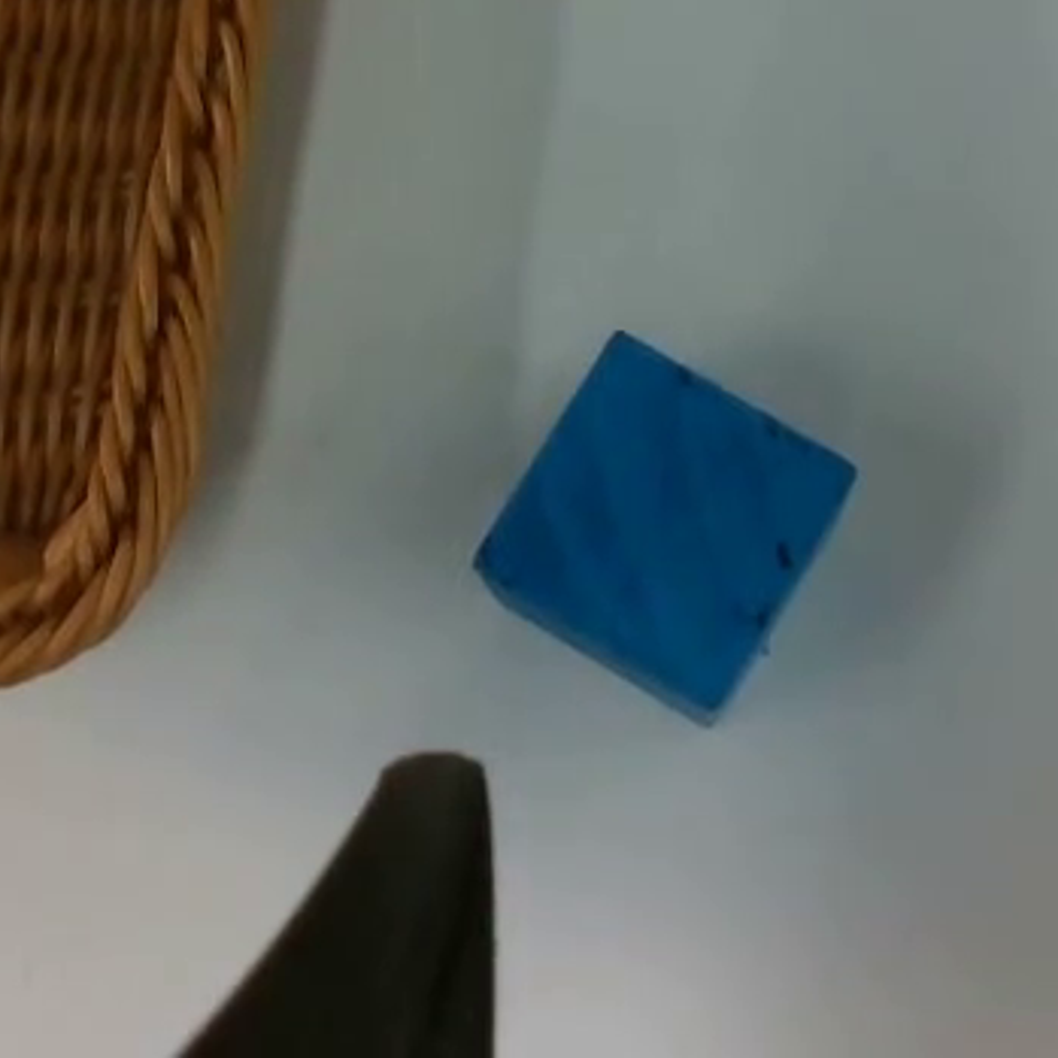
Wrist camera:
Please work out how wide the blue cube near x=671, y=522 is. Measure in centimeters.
Probably around 4.9 cm.
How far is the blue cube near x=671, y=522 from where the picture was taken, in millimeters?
Roughly 318 mm from the viewpoint.
